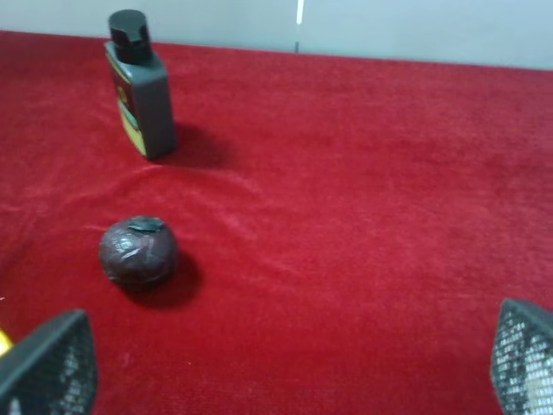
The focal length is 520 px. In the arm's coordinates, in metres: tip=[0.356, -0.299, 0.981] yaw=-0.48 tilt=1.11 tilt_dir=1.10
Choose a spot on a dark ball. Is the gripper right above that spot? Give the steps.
Dark ball: pixel (139, 251)
Where the gripper would land: below the picture
Offset right in the picture ≈ -0.109 m
Offset up in the picture ≈ 0.174 m
Picture right, in the arm's axes = (cos(yaw), sin(yaw)) = (cos(-0.48), sin(-0.48)) = (0.887, -0.462)
Picture up, in the arm's axes = (-sin(yaw), cos(yaw)) = (0.462, 0.887)
Move = offset right · picture right + offset up · picture up = -0.109 · (0.887, -0.462) + 0.174 · (0.462, 0.887) = (-0.016, 0.205) m
New position = tip + move = (0.356, -0.299) + (-0.016, 0.205) = (0.340, -0.094) m
Distance to move = √((-0.016)² + 0.205²) = 0.206 m
Lined up (within 0.02 m)? 0.206 ≥ 0.02, so no
